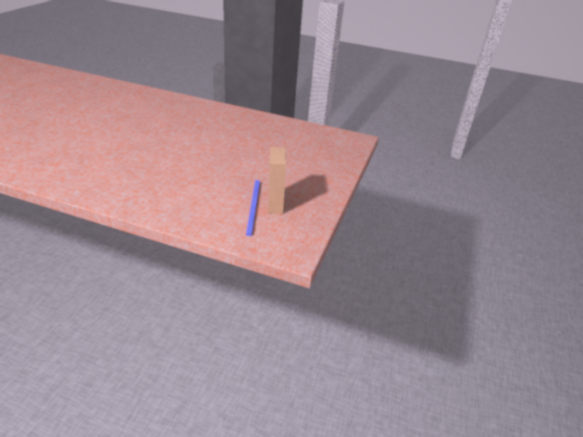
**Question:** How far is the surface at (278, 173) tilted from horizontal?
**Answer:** 90 deg

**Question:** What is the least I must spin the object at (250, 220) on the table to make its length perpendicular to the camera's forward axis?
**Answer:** 88 deg

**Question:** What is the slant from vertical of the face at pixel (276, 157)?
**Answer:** 90 deg

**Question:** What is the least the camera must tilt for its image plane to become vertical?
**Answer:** 37 deg

